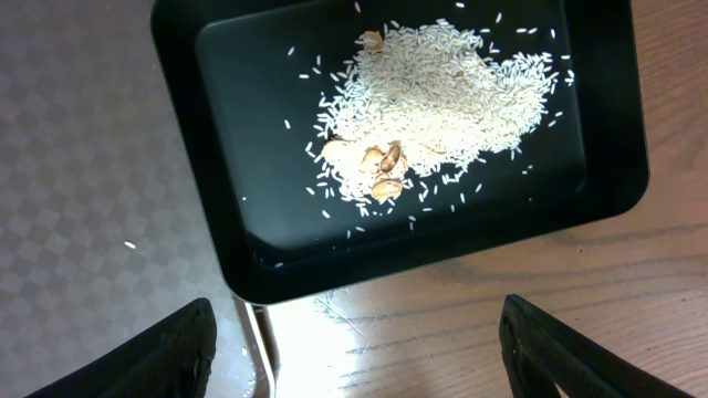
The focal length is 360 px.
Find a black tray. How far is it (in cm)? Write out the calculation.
Location: (225, 39)
Edge pixels: (189, 154), (640, 104)
Size in pixels = √((640 − 189)² + (154 − 104)²) = 454 px
Physical size ≈ 27.9 cm
Depth = focal length × physical size ÷ size in pixels = 360 × 27.9 ÷ 454 = 22.1 cm
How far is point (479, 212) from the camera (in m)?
0.26
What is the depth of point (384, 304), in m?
0.26
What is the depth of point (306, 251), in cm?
25.1
